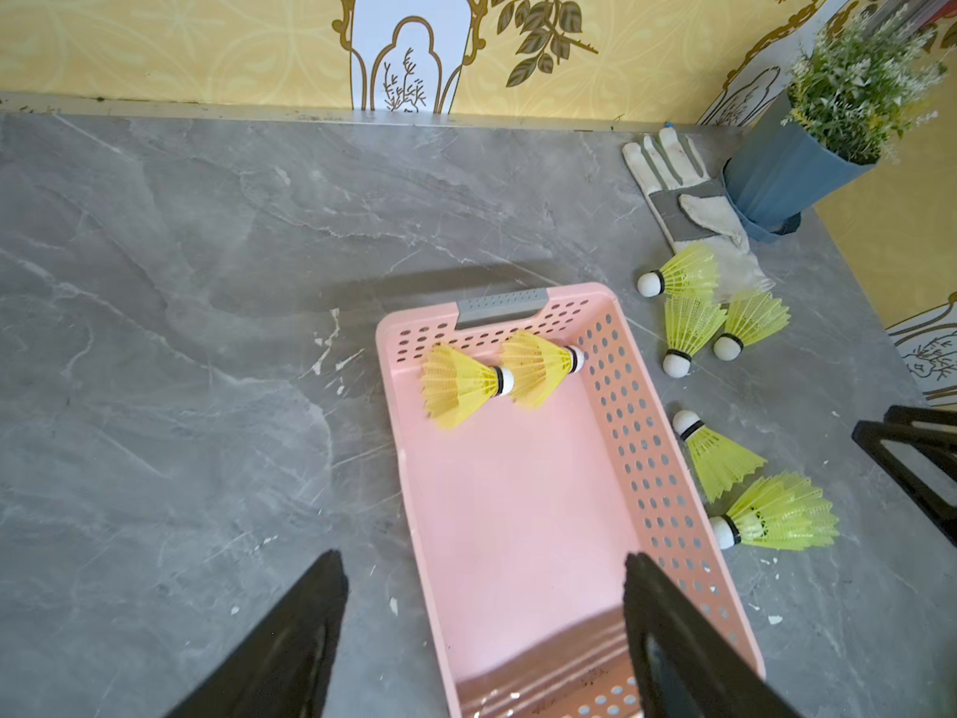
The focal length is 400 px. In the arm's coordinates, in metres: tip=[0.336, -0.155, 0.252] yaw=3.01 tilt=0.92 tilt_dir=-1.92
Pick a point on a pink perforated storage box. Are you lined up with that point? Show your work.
Pink perforated storage box: pixel (536, 495)
Where the gripper would land if lowered vertically: (390, 551)
Error right in the image ≈ 0.123 m
Error up in the image ≈ 0.040 m
Image right, in the arm's axes = (cos(yaw), sin(yaw)) = (cos(3.01), sin(3.01)) = (-0.991, 0.131)
Image up, in the arm's axes = (-sin(yaw), cos(yaw)) = (-0.131, -0.991)
Move = error right × image right + error up × image up = 0.123 × (-0.991, 0.131) + 0.040 × (-0.131, -0.991) = (-0.127, -0.024) m
Goal = tip + move = (0.336, -0.155) + (-0.127, -0.024) = (0.209, -0.179) m
Length of the move = √((-0.127)² + (-0.024)²) = 0.129 m
Lined up (within 0.02 m)? 0.129 ≥ 0.02, so no
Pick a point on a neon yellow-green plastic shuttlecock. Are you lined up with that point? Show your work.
Neon yellow-green plastic shuttlecock: pixel (727, 462)
Where the gripper would land if lowered vertically: (390, 551)
Error right in the image ≈ 0.303 m
Error up in the image ≈ 0.069 m
Image right, in the arm's axes = (cos(yaw), sin(yaw)) = (cos(3.01), sin(3.01)) = (-0.991, 0.131)
Image up, in the arm's axes = (-sin(yaw), cos(yaw)) = (-0.131, -0.991)
Move = error right × image right + error up × image up = 0.303 × (-0.991, 0.131) + 0.069 × (-0.131, -0.991) = (-0.309, -0.029) m
Goal = tip + move = (0.336, -0.155) + (-0.309, -0.029) = (0.027, -0.184) m
Length of the move = √((-0.309)² + (-0.029)²) = 0.310 m
Lined up (within 0.02 m)? 0.310 ≥ 0.02, so no
